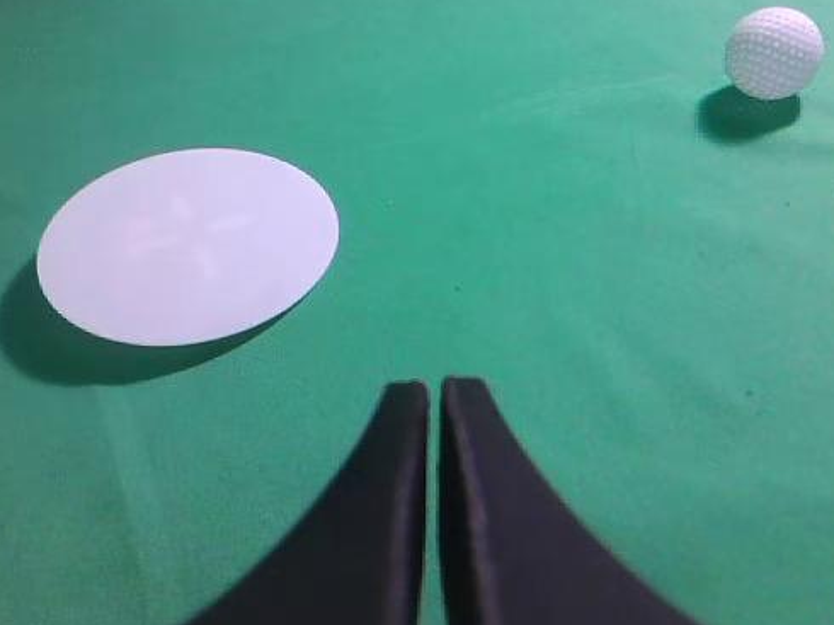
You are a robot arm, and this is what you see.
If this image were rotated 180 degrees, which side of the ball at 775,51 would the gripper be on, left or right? Right
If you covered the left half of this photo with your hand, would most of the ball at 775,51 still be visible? Yes
